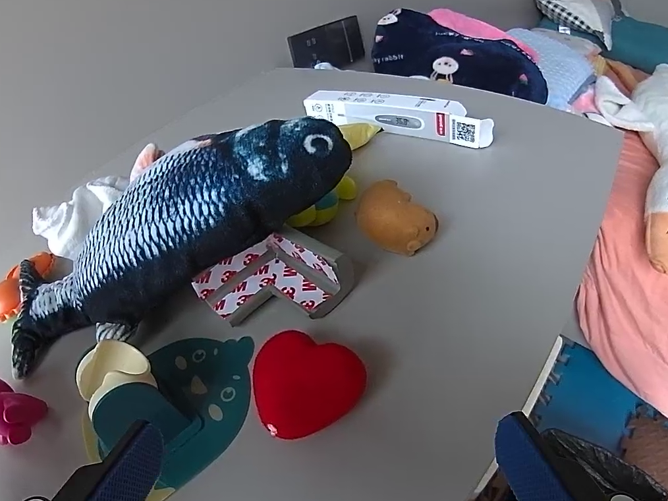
(1) Suppose the tan plush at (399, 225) slid a tiny bit left within the picture. Would its on-screen distance from the plush fish grow?
Solution: No
(2) Compared with panning right, does panning the camera left carry less or more chance of the plush fish blocking the middle of the view?
Solution: More
